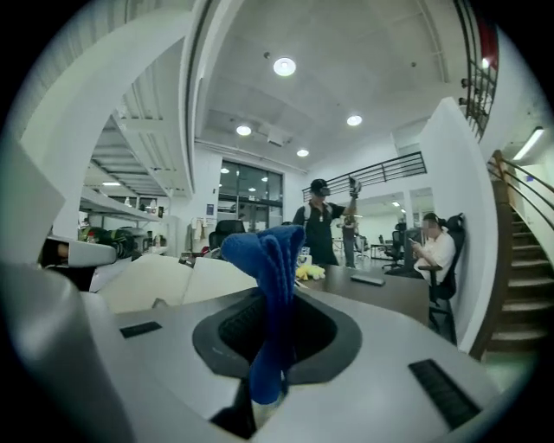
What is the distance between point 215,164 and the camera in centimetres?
508.3

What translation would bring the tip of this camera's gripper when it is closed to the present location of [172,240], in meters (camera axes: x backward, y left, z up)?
(-3.781, 3.855, -0.614)

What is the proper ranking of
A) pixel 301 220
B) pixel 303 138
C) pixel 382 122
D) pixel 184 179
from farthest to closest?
pixel 303 138 → pixel 382 122 → pixel 184 179 → pixel 301 220

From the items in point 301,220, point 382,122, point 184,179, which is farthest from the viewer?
point 382,122

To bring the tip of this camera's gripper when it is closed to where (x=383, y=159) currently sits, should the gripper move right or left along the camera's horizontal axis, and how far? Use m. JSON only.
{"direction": "right", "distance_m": 3.994}

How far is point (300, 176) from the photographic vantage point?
745.6 cm

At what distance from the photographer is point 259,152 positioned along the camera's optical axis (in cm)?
594.8

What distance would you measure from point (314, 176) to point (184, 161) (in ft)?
20.444

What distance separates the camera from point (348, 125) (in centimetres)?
445.3

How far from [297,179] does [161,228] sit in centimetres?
687.7

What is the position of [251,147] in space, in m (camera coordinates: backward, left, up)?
(-5.658, 1.373, 3.585)

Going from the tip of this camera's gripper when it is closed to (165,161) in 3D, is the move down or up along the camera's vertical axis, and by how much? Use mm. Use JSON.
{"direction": "up", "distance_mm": 1498}

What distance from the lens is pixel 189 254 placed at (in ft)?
14.266

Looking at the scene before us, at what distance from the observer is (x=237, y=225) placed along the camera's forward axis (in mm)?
1452

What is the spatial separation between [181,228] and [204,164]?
2.815 metres

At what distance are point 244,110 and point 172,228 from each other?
5.258 meters

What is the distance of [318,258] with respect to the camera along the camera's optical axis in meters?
1.234

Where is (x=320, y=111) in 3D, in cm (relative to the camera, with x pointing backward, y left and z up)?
(-407.0, -158.5, 436.3)

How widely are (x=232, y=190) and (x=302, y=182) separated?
4.049 m

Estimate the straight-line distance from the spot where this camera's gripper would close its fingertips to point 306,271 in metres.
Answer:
0.620

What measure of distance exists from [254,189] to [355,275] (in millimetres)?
6192

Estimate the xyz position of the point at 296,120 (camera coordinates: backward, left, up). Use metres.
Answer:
(-4.645, -0.683, 4.280)

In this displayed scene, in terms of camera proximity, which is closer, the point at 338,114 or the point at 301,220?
the point at 301,220

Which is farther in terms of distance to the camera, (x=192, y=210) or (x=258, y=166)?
(x=258, y=166)

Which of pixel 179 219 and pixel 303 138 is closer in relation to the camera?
pixel 179 219

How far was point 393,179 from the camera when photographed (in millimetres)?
3687

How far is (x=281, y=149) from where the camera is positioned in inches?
244.86
